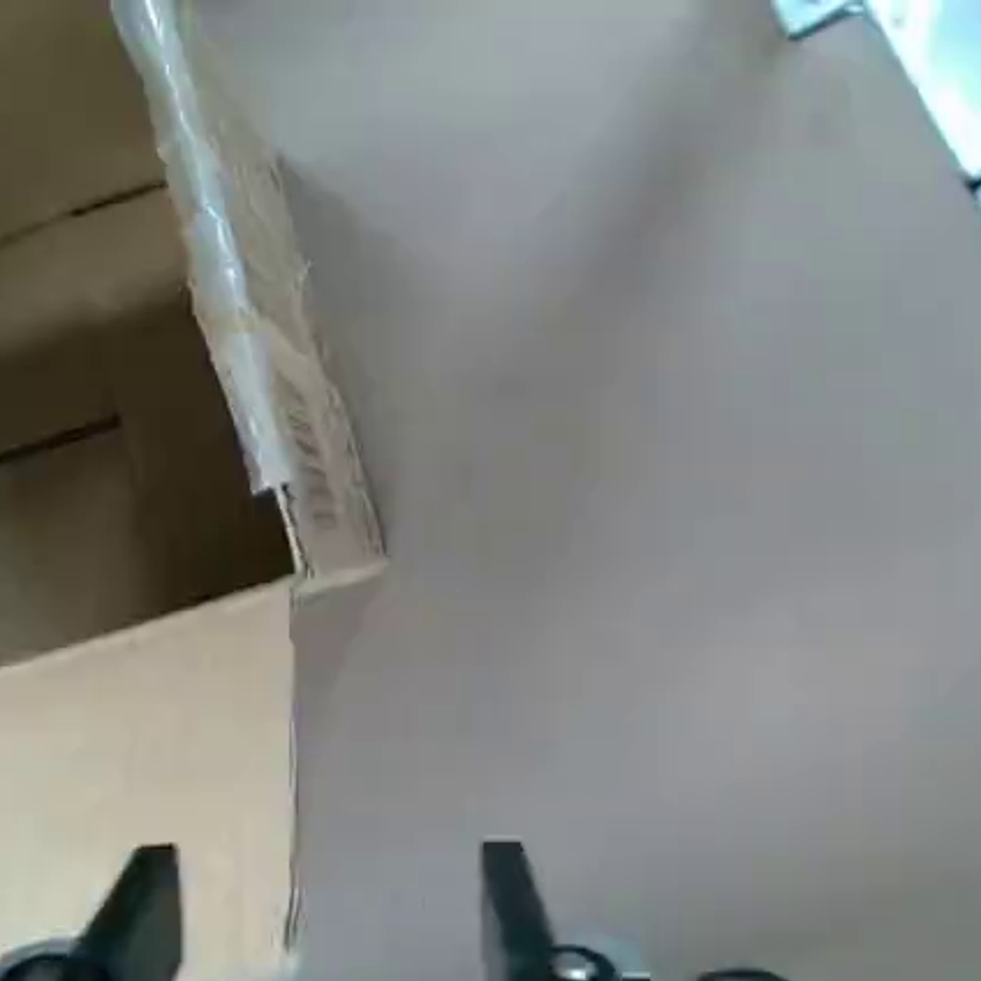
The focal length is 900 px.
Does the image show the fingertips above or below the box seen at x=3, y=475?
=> Below.
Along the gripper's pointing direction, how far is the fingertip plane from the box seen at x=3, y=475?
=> Approximately 35.1cm.
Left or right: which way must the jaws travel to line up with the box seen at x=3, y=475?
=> Left.
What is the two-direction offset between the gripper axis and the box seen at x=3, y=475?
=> 20.5cm to the left; 6.1cm up.
